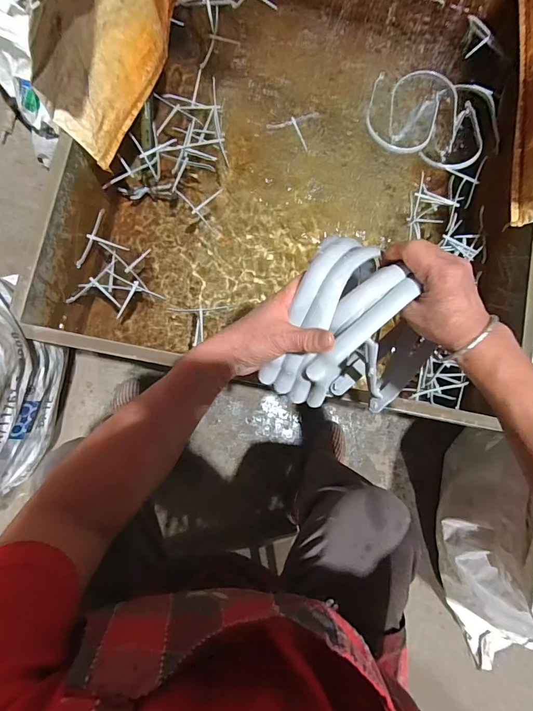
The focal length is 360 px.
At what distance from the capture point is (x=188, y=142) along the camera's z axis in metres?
0.724

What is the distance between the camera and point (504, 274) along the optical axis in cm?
75.9

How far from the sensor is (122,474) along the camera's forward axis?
30.6 cm

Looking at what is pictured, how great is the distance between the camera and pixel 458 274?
30.9 centimetres

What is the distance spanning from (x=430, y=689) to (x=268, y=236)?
1056mm

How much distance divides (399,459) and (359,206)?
57.8 centimetres

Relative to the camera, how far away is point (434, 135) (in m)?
0.788

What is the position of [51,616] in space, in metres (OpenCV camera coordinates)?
(-0.126, 0.153, 0.212)

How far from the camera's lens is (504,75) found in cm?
82.0

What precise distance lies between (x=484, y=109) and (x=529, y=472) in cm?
85.8

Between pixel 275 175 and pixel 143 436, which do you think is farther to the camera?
pixel 275 175

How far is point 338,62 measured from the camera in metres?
0.775

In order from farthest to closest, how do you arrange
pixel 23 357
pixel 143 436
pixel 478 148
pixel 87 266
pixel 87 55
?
pixel 478 148, pixel 87 266, pixel 87 55, pixel 23 357, pixel 143 436

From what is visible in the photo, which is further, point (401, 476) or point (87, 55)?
point (401, 476)

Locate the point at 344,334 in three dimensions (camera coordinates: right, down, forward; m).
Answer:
(0.073, -0.019, 0.341)

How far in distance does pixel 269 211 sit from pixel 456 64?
0.549 meters

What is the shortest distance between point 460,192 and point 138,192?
0.701m

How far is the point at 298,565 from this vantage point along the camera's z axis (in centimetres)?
41.1

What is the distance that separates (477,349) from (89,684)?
35.1 centimetres

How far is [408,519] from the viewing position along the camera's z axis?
15.31 inches

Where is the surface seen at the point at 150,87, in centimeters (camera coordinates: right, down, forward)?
(-22.0, -50.8, 68.7)

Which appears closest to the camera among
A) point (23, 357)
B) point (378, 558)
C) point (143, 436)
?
point (143, 436)

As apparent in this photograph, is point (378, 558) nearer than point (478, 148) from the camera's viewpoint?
Yes
